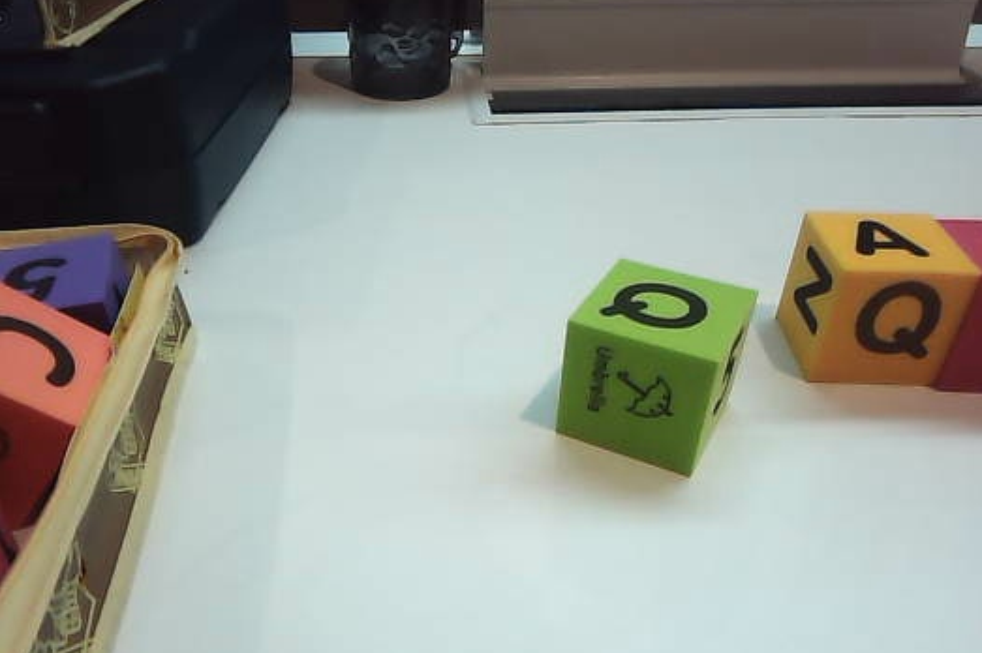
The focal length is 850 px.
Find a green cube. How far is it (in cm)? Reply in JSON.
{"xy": [654, 364], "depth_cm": 27.9}
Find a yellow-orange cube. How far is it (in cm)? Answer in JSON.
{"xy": [881, 297], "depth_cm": 31.8}
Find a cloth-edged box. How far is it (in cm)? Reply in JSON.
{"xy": [98, 503], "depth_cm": 24.6}
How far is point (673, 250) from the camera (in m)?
0.432
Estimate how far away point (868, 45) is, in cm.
65.1
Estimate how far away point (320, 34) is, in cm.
71.0
